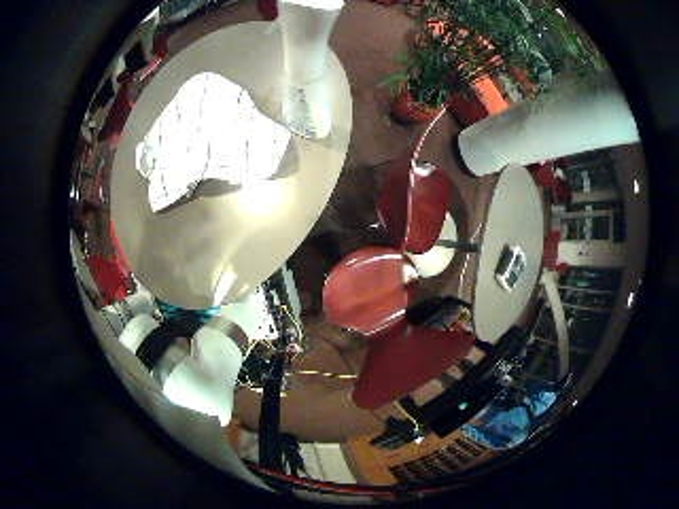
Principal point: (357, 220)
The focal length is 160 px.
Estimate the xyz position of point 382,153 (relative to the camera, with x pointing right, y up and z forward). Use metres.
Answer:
(0.172, 0.470, 1.209)

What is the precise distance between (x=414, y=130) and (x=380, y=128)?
0.340m

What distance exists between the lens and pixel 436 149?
1420 millimetres

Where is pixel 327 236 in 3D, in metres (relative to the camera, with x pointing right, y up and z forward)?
(-0.228, -0.156, 1.081)

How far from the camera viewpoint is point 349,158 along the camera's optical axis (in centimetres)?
113.1

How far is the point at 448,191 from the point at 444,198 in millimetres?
49

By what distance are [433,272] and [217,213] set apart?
5.752 feet

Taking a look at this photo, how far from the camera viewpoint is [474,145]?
1104 millimetres

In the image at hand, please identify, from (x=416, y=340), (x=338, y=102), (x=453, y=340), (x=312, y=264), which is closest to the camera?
(x=338, y=102)

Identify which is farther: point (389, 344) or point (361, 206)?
point (361, 206)

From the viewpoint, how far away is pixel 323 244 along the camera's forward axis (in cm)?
107.1

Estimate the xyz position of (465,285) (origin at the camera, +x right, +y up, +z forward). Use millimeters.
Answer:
(1418, -971, 1814)

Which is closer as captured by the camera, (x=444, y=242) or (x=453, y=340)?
(x=453, y=340)

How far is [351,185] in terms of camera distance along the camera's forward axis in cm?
113.2

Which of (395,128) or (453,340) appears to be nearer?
(453,340)

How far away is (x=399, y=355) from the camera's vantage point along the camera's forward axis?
1.734ft

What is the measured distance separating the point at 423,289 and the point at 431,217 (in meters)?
1.085

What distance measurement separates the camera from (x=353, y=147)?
1143 mm

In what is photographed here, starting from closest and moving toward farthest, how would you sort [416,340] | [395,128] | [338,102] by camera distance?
[338,102]
[416,340]
[395,128]

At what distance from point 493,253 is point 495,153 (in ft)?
2.974

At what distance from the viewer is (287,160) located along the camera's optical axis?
0.969ft

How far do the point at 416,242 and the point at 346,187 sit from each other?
59.9cm

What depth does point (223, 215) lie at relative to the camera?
0.842 feet
